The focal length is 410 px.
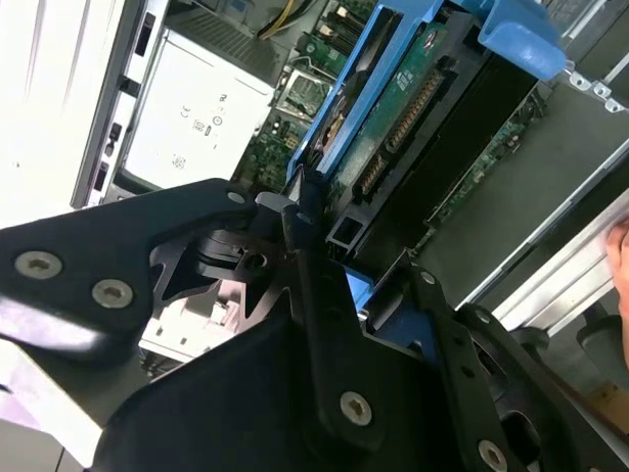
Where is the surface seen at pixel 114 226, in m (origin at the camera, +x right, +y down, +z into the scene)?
(-0.040, -0.002, 0.081)

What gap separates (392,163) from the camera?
0.117m

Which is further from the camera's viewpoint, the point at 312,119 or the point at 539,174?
the point at 312,119

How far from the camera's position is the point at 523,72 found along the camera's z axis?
10.1 cm

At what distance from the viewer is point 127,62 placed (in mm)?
259

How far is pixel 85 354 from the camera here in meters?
0.063

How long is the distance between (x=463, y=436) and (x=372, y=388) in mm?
17

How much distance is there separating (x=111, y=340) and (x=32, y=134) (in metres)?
0.516

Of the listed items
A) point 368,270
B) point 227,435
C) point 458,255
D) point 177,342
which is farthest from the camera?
point 177,342

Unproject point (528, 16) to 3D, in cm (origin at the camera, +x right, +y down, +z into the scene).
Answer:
(5.0, -5.2, 9.4)

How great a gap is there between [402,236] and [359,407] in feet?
0.229

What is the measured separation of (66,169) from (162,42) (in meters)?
0.308

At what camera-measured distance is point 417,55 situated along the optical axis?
0.377ft

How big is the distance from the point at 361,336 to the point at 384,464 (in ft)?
0.076

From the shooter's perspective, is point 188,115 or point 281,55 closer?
point 188,115

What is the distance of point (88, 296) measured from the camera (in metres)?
0.065

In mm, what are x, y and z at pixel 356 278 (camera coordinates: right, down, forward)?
(13, 13, 128)

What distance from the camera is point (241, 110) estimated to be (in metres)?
0.285

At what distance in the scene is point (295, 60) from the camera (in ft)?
1.283

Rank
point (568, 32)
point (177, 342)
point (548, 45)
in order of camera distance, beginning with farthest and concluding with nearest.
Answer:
1. point (177, 342)
2. point (568, 32)
3. point (548, 45)

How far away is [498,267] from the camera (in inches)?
13.61

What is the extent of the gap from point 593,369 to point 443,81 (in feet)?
7.696
